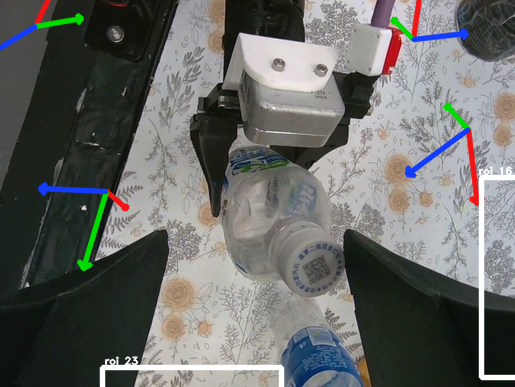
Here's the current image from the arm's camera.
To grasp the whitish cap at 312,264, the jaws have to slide right.
